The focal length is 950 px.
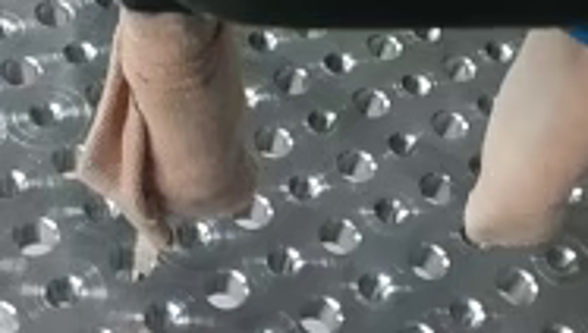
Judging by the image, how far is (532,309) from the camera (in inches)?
8.12

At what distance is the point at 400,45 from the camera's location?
0.247 meters

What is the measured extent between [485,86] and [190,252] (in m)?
0.091

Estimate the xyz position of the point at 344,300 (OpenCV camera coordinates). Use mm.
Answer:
(11, 28, 200)

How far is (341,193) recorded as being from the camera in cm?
21.6

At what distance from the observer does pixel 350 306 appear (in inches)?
7.86

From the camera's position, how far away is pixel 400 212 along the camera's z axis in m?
0.216

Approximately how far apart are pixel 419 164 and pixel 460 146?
1.3cm

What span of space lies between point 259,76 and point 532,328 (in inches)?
3.40

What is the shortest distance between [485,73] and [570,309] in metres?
0.067

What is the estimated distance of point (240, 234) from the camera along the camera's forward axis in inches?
8.09

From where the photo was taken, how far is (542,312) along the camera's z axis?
0.677 ft

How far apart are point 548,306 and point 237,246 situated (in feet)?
0.224

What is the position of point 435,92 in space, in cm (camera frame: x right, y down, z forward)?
(3.6, -1.9, 23.9)

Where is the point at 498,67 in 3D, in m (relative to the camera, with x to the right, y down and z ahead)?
(0.053, -0.026, 0.247)

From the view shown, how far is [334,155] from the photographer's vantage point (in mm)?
222

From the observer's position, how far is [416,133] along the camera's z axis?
0.754 ft
